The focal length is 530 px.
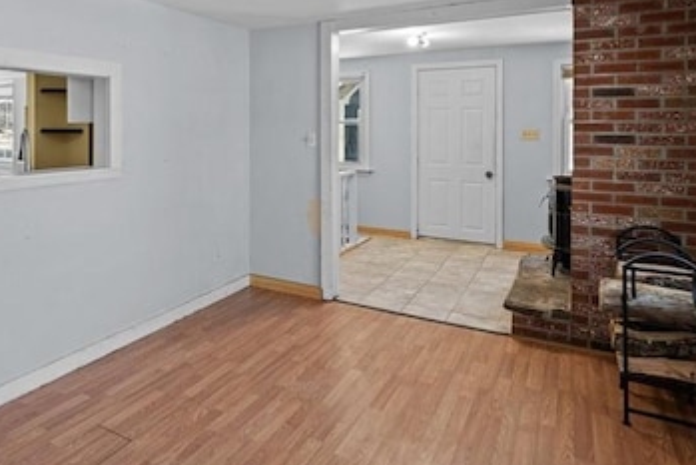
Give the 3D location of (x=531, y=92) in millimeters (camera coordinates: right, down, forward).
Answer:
(2020, -1643, 6455)

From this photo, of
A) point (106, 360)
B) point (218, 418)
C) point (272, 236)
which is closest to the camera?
point (218, 418)

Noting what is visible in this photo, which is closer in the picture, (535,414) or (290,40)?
(535,414)

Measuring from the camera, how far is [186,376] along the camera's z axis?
10.3 feet

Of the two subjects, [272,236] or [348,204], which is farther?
[348,204]

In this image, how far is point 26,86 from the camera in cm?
432

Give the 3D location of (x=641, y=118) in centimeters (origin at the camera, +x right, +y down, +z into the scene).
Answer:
(171, -72, 356)

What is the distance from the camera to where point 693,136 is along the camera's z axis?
11.4ft

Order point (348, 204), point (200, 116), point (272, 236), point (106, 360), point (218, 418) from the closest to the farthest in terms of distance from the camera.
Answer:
point (218, 418) → point (106, 360) → point (200, 116) → point (272, 236) → point (348, 204)

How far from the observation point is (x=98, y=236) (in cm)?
320

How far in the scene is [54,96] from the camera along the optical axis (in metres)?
4.21

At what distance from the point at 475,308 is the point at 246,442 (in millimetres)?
2547

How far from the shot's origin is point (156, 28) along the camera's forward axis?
347 cm

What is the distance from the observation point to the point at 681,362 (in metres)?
3.05

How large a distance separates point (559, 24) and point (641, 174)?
233 centimetres

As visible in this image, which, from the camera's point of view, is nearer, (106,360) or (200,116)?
(106,360)

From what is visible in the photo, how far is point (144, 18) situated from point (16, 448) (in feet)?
8.72

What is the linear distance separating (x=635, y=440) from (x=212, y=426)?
6.46 feet

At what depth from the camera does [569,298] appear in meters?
4.24

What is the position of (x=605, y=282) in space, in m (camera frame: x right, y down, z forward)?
(1.32, 0.23, 3.26)

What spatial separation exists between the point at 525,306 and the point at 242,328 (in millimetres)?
1954

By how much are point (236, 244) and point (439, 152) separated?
10.7ft

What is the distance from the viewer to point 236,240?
15.4ft
